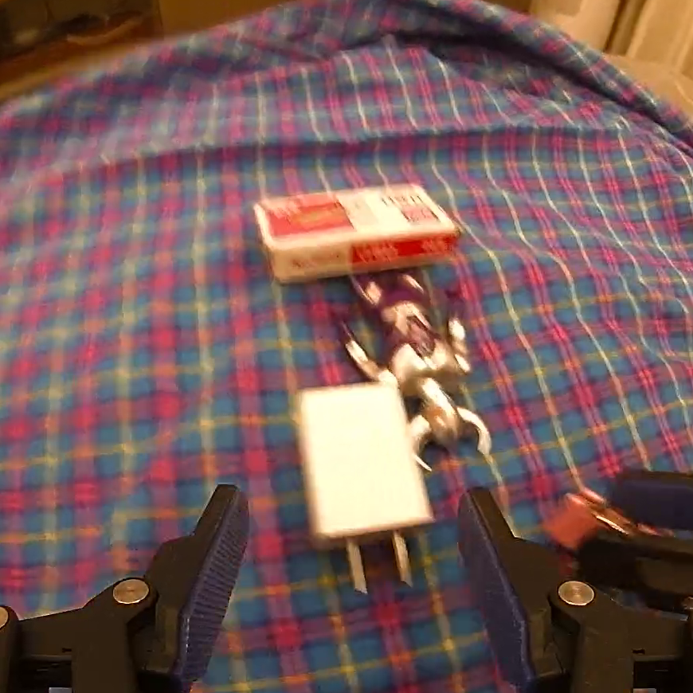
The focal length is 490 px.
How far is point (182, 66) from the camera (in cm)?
25.7
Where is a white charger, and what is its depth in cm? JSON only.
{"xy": [366, 487], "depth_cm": 12.5}
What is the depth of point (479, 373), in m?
0.169
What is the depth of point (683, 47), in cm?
111.8
